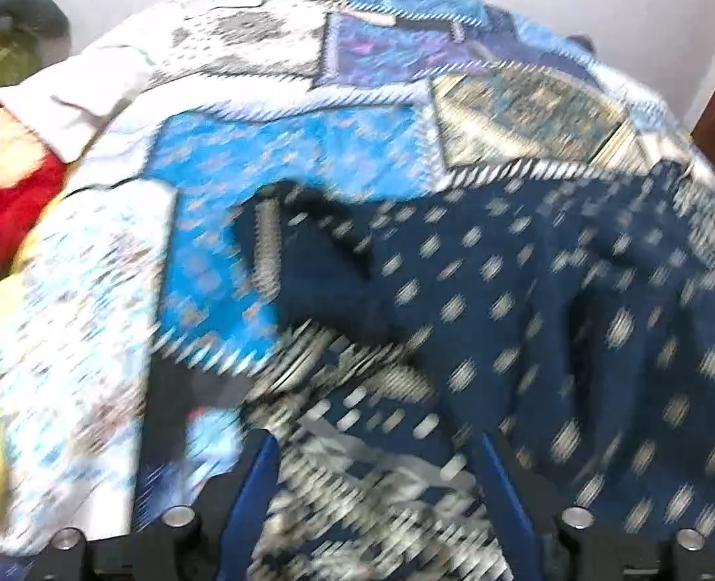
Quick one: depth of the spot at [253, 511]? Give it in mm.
82
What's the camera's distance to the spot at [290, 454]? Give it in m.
0.216
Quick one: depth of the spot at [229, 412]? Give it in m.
0.226
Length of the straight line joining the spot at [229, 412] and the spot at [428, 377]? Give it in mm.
119
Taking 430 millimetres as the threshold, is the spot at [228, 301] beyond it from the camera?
Nope
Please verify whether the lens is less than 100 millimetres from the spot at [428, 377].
Nope
